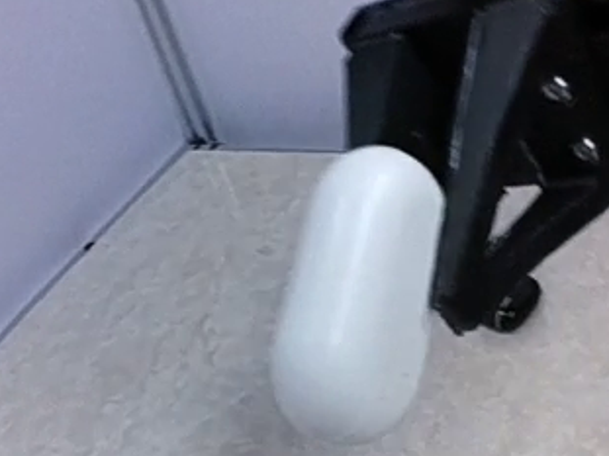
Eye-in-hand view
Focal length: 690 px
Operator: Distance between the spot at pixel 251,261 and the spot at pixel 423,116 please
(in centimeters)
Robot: around 49.7 cm
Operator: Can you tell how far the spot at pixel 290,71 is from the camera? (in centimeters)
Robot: around 86.0 cm
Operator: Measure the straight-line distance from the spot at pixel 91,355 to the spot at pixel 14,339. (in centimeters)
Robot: around 11.9 cm
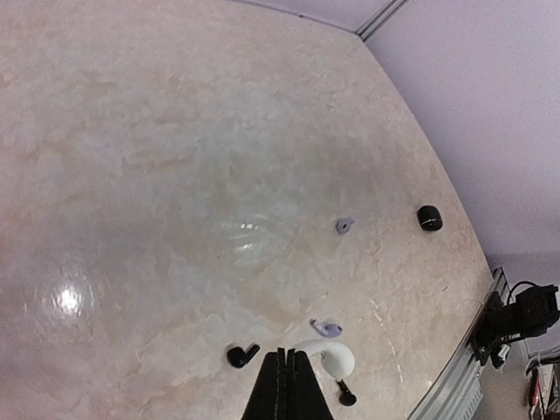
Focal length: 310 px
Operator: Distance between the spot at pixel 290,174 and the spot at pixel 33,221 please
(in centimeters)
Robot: around 27.3 cm
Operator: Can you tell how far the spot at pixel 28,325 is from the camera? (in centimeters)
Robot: around 16.0 cm
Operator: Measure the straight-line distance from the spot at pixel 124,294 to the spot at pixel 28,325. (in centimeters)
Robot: around 8.3 cm
